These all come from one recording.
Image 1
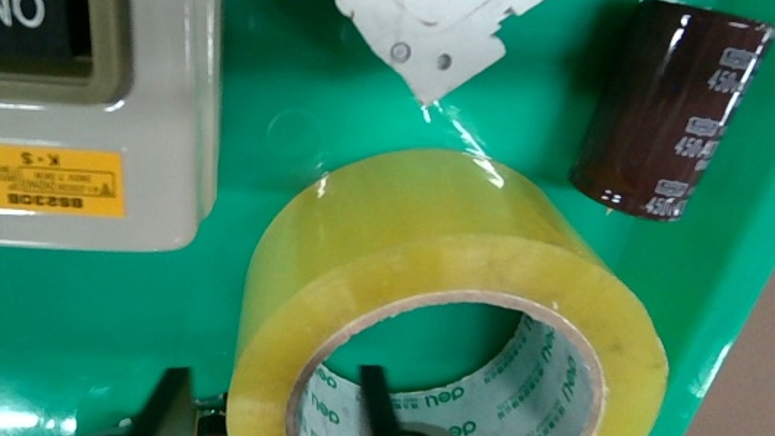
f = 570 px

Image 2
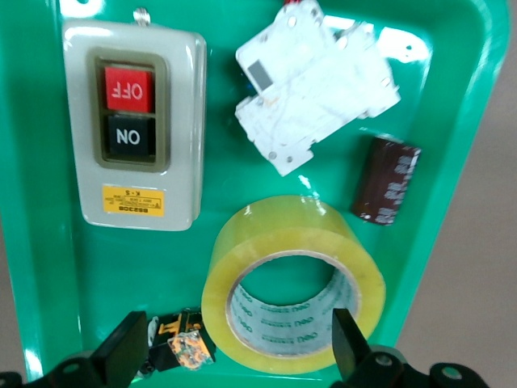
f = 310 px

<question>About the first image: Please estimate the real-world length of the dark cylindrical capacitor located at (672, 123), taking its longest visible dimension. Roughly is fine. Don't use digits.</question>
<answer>Two inches.</answer>
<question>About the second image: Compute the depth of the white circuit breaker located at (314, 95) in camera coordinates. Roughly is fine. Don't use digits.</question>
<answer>Six inches.</answer>
